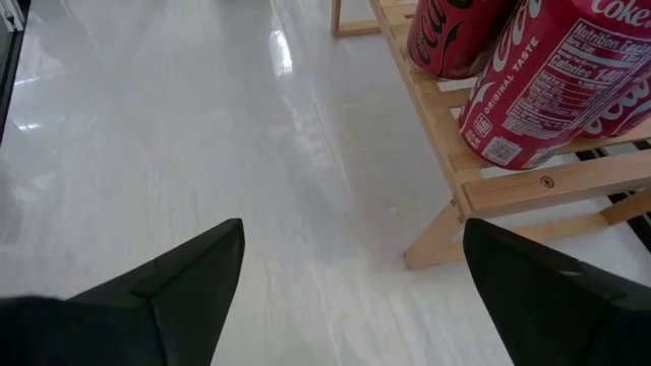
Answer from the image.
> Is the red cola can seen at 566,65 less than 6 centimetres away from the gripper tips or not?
No.
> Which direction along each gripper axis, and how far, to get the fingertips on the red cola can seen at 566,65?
Right: 9.5 centimetres / up: 5.3 centimetres / forward: 5.8 centimetres.
